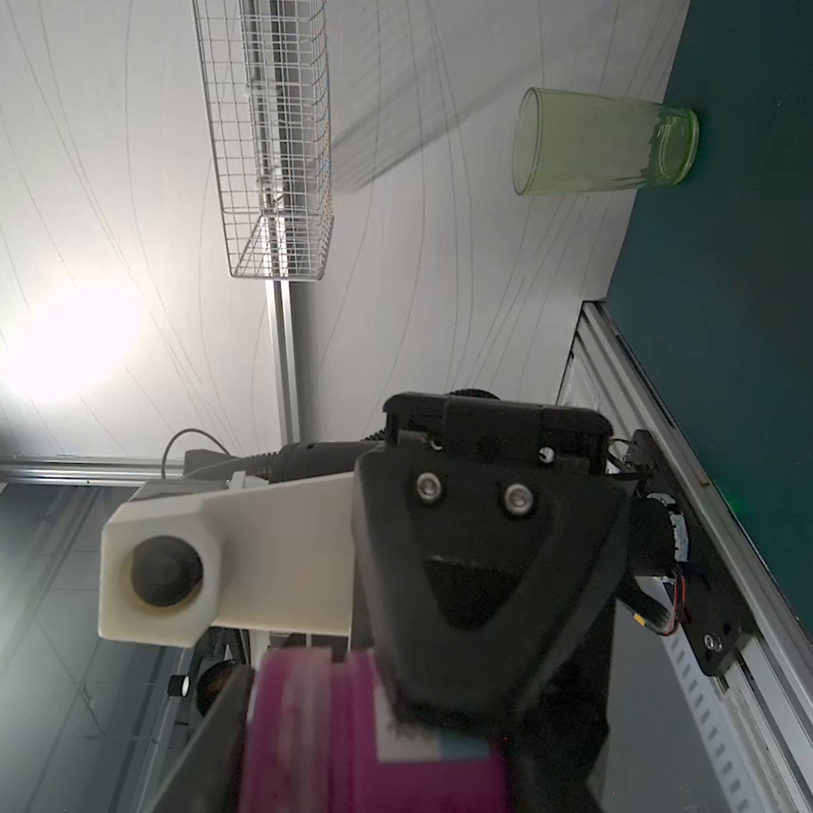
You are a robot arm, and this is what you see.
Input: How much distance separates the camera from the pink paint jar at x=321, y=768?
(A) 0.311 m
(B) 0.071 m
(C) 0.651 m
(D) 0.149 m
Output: B
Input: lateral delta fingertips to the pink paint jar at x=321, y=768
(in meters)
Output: 0.006 m to the left
